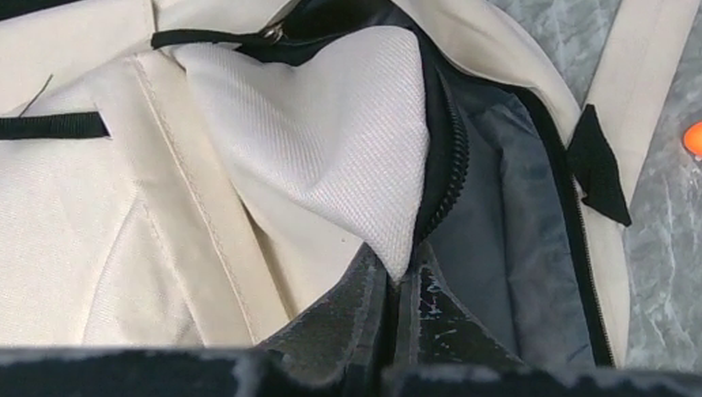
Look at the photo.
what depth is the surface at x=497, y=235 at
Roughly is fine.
33 centimeters.

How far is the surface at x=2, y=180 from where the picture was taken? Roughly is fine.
28 centimeters.

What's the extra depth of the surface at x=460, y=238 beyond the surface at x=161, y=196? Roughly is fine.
8 centimeters.

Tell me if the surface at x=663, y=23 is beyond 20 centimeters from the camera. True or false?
True.

